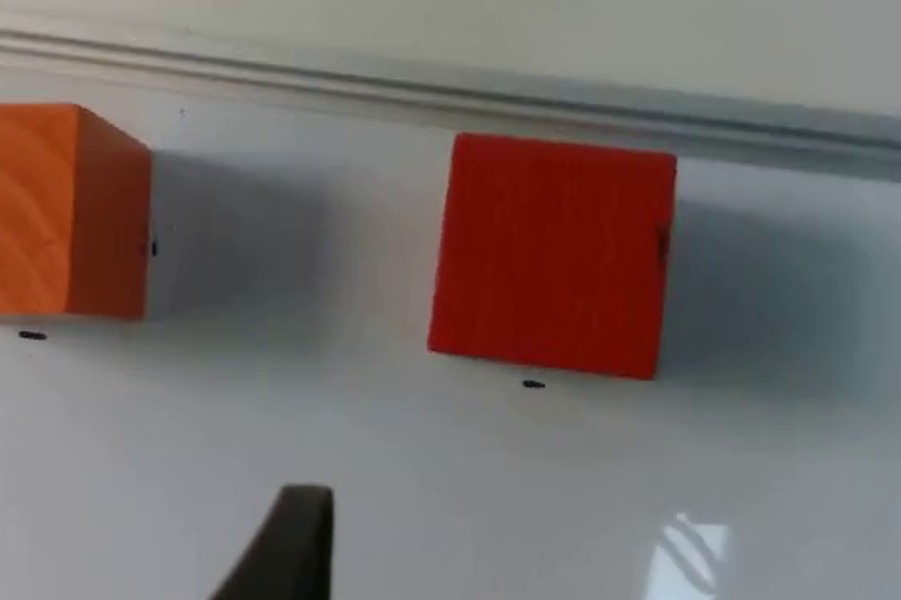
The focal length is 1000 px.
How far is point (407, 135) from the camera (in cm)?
26.3
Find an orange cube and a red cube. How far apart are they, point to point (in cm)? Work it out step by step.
Orange cube: at (4, 211), depth ≈ 21.9 cm
Red cube: at (555, 254), depth ≈ 20.3 cm
Gap in the image plane ≈ 11.7 cm
Depth gap = 21.9 - 20.3 = 1.6 cm
Distance = √(gap in the image plane² + depth gap²) = √(11.7² + 1.6²) = 11.8 cm
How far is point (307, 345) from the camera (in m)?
0.263
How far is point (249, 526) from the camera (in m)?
0.261
